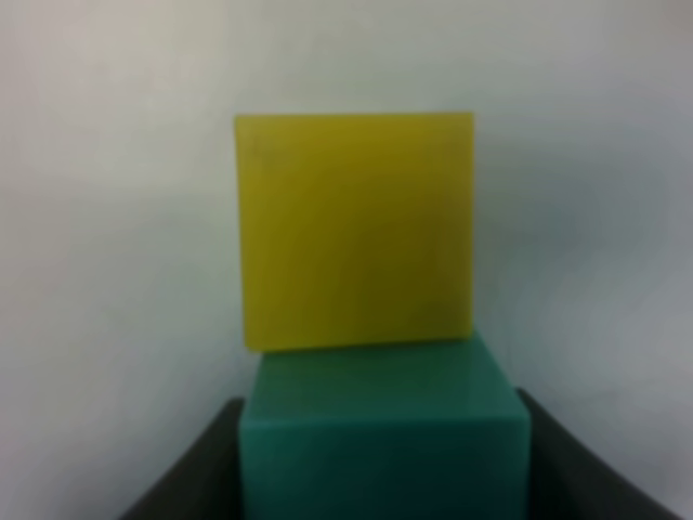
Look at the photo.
Side to side, the width of the yellow cube at 354,203 is about 4 centimetres.
The 3D distance between the teal-green cube at 395,432 and the yellow cube at 354,203 comes to 4 centimetres.
